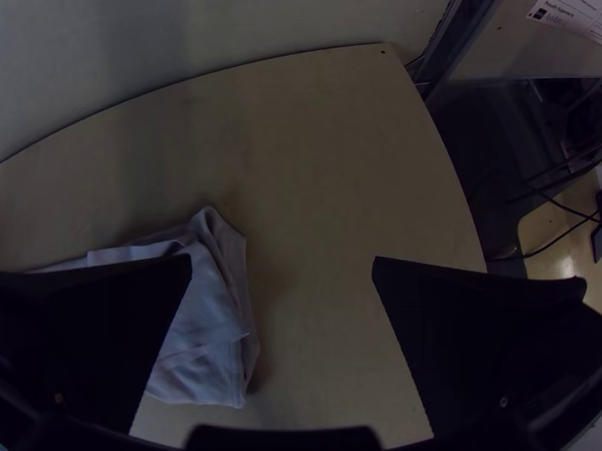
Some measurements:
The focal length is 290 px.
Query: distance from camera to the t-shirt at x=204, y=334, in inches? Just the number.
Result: 10.6
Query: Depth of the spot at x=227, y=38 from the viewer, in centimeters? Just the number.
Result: 30.5
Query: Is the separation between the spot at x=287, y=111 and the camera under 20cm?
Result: No
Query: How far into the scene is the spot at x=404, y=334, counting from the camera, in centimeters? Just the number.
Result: 8.7
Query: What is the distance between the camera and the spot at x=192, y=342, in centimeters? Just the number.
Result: 26.8
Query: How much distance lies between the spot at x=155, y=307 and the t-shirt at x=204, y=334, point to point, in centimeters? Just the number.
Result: 21.5
